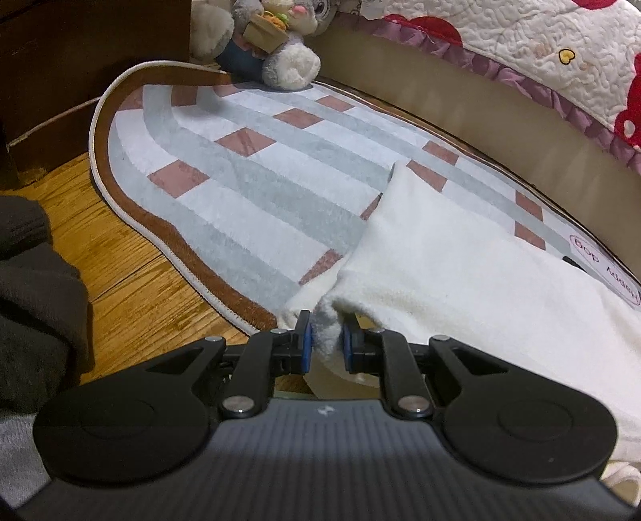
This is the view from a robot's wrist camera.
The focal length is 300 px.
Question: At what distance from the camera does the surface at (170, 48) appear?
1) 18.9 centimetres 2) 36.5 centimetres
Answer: 2

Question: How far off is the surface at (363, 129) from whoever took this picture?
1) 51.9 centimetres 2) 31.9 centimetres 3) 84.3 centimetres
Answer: 1

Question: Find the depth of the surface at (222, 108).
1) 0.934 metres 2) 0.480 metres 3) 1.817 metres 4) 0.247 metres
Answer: 2

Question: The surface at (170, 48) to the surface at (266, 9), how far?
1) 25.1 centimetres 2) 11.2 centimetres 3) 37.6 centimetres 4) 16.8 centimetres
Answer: 1

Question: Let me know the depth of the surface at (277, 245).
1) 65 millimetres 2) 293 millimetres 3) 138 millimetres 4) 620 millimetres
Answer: 2

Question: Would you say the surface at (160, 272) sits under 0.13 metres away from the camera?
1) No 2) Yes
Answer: 1

